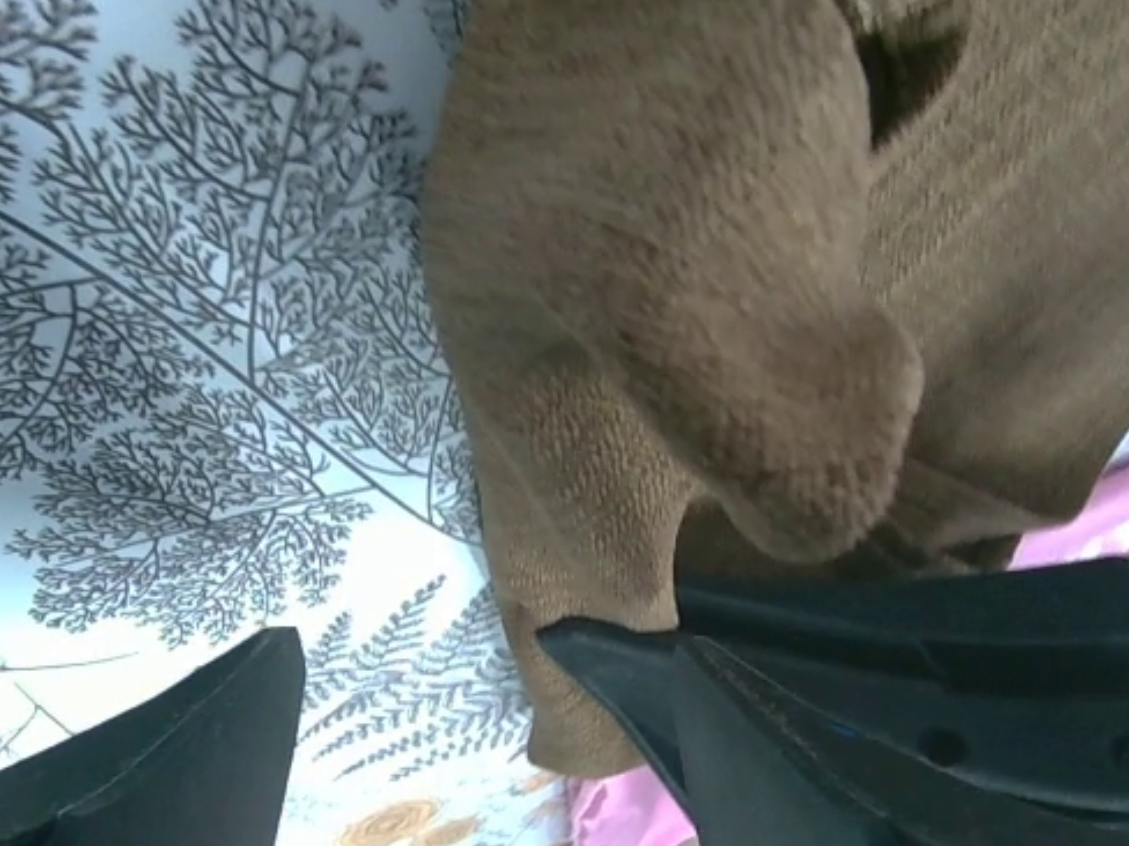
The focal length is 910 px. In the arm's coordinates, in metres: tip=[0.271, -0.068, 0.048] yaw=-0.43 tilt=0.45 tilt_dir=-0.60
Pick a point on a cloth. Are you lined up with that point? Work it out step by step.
Cloth: at (820, 278)
Where the gripper would land: (406, 507)
Gap right in the image ≈ 0.029 m
Gap up in the image ≈ 0.076 m
Image right, in the arm's axes = (cos(yaw), sin(yaw)) = (cos(-0.43), sin(-0.43)) = (0.909, -0.417)
Image up, in the arm's axes = (-sin(yaw), cos(yaw)) = (0.417, 0.909)
Move = gap right · image right + gap up · image up = 0.029 · (0.909, -0.417) + 0.076 · (0.417, 0.909) = (0.058, 0.057) m
Goal = tip + move = (0.271, -0.068) + (0.058, 0.057) = (0.329, -0.011) m
Length of the move = √(0.058² + 0.057²) = 0.081 m
Lined up (within 0.02 m)? 0.081 ≥ 0.02, so no
